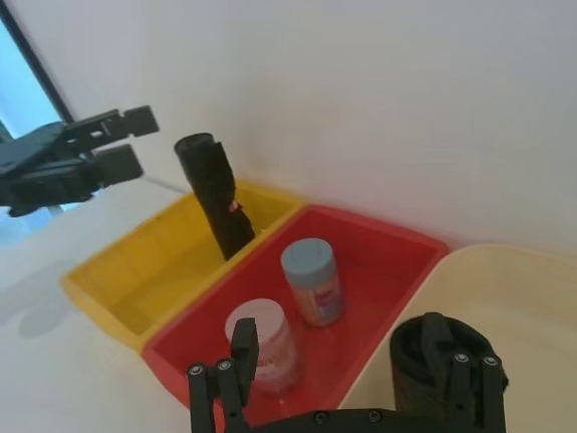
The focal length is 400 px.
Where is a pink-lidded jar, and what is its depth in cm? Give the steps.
Position in the image: (277, 366)
Edges: (243, 303), (290, 384)
Size in pixels = √((290 − 243)² + (384 − 303)²) = 94 px
Real size ≈ 8.3 cm
Distance = focal length × real size ÷ size in pixels = 400 × 8.3 ÷ 94 = 35.3 cm
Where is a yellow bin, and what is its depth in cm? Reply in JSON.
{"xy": [134, 285], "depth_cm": 50.6}
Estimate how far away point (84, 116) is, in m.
0.764
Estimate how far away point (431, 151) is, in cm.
35.6
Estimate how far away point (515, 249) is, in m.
0.342
